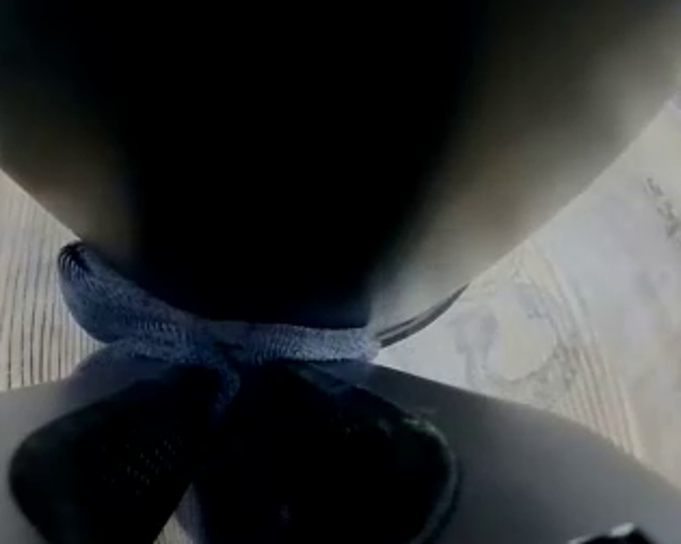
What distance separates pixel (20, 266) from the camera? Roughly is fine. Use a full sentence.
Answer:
In camera coordinates, pixel (20, 266) has a depth of 13 cm.
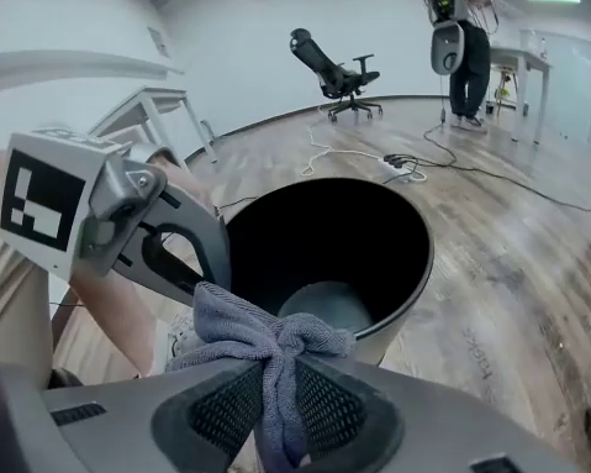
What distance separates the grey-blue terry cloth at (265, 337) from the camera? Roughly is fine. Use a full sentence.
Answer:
In camera coordinates, the grey-blue terry cloth at (265, 337) has a depth of 10 cm.
